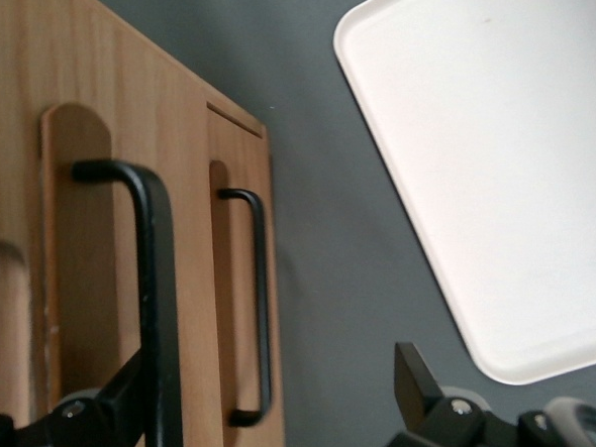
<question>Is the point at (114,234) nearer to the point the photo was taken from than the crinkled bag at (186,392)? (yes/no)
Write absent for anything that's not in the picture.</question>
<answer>absent</answer>
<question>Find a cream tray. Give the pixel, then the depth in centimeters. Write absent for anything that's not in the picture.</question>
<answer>(498,176), 35.1 centimeters</answer>
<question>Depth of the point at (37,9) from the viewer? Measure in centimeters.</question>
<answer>14.1 centimeters.</answer>
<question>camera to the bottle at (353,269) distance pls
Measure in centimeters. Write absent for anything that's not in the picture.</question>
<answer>absent</answer>
